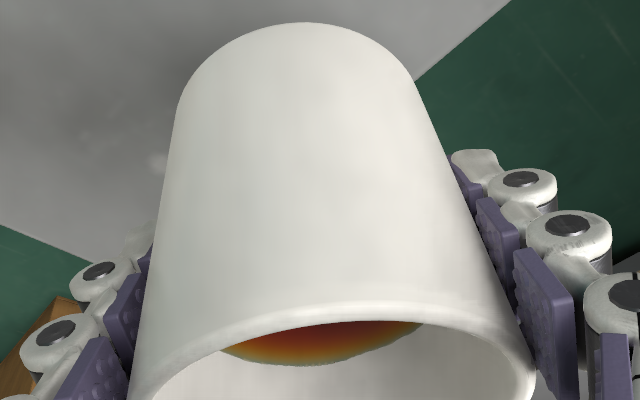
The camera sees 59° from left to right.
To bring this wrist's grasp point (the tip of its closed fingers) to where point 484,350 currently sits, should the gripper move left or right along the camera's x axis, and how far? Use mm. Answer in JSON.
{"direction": "right", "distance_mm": 38}

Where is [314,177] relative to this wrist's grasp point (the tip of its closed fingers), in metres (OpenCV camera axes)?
(0.000, -0.016, -0.043)

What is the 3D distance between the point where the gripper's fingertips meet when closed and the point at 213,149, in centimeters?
4.2

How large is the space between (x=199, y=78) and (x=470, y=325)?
0.097 meters

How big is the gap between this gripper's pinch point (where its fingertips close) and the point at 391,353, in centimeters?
3.7

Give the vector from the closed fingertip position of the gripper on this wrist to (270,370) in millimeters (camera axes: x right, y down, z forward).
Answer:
(-12, 35, 7)

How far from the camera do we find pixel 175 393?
0.128m

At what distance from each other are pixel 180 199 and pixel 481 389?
79 mm

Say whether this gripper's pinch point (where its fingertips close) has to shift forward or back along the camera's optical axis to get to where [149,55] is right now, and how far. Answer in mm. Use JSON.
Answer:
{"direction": "forward", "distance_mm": 82}

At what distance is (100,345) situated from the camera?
0.109 m

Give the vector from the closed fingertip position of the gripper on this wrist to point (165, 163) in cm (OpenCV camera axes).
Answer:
(-7.3, -2.9, 12.3)

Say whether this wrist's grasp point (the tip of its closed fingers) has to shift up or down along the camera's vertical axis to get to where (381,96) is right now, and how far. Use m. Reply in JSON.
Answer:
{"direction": "up", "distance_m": 0.036}

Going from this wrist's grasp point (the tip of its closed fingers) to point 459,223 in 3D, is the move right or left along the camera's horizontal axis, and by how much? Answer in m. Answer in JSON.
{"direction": "right", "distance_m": 0.029}

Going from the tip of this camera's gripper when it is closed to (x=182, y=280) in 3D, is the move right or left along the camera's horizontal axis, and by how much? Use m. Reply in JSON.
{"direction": "left", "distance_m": 0.023}

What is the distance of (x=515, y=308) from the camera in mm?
119

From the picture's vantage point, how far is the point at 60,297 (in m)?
1.285

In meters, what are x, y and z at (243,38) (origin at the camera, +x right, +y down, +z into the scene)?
(-0.020, -0.042, 0.150)

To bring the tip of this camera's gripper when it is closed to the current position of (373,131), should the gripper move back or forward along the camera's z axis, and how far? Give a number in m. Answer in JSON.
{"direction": "back", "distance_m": 0.030}

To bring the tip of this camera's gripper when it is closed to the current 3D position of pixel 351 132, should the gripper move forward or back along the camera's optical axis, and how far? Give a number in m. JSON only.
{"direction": "back", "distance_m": 0.032}

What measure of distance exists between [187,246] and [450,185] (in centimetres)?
5.7
